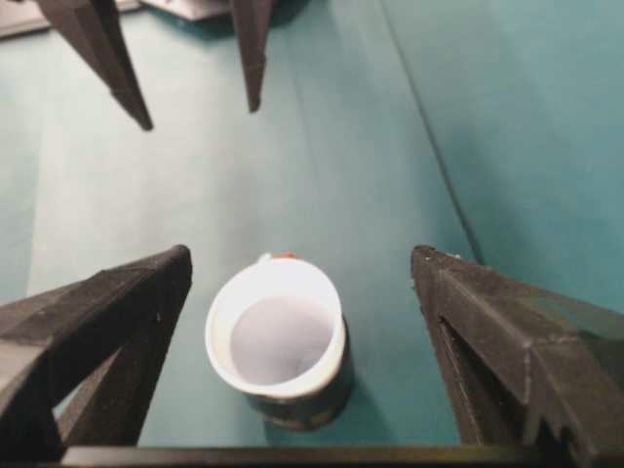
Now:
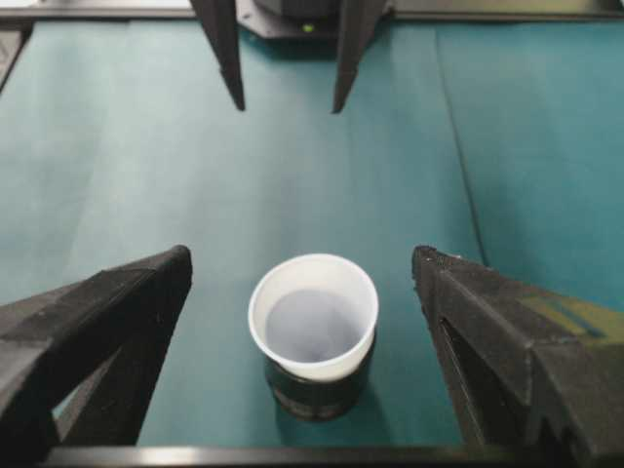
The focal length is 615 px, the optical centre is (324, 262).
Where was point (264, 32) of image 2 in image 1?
[191, 14]
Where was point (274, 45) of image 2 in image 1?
[206, 24]
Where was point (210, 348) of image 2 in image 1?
[186, 373]
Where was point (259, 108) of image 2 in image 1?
[198, 101]
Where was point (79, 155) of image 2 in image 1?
[19, 188]
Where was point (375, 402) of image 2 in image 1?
[369, 399]
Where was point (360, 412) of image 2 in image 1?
[354, 414]
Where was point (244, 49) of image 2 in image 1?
[174, 38]
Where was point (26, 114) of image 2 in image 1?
out of view
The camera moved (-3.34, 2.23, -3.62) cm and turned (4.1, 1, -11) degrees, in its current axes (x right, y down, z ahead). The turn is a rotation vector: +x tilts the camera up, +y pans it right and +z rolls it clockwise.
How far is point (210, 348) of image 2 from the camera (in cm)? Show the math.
Match in image 1: (186, 373)
Lens distortion: small
Without the rotation = (186, 373) rotated by (-4.1, -1, 11) degrees = (149, 389)
Parallax in x = 149 - 210 = -61 px
Pixels from centre = 149 - 324 = -175 px
Depth = (focal length · move right - pixels from centre · move ahead) / parallax = (615 · (-3.34) - (-175) · (-3.62)) / (-61) = (-2054.1 - 633.5) / (-61) = -2687.6 / (-61) = 44.1 cm
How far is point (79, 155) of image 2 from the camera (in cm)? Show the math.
Match in image 1: (19, 188)
Lens distortion: small
Without the rotation = (19, 188) rotated by (-4.1, -1, 11) degrees = (24, 174)
Parallax in x = 24 - 79 = -55 px
Pixels from centre = 24 - 324 = -300 px
Depth = (focal length · move right - pixels from centre · move ahead) / parallax = (615 · (-3.34) - (-300) · (-3.62)) / (-55) = (-2054.1 - 1086) / (-55) = -3140.1 / (-55) = 57.1 cm
